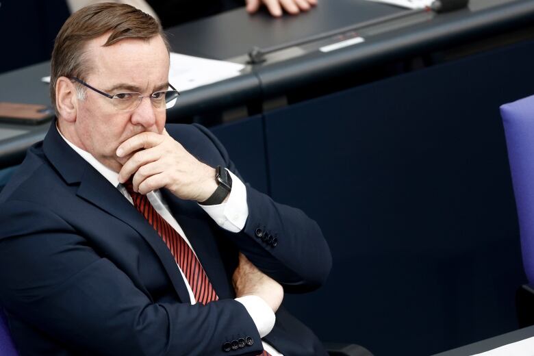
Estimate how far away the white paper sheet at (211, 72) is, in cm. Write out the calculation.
Endpoints: (169, 56), (244, 68)
Physical size ≈ 13.8 cm
Size in the image = sqrt((244 - 169)^2 + (68 - 56)^2) = 76 px
Focal length ≈ 4190 px
Distance = focal length * physical size / size in the image = 4190 * 13.8 / 76 = 760.8 cm
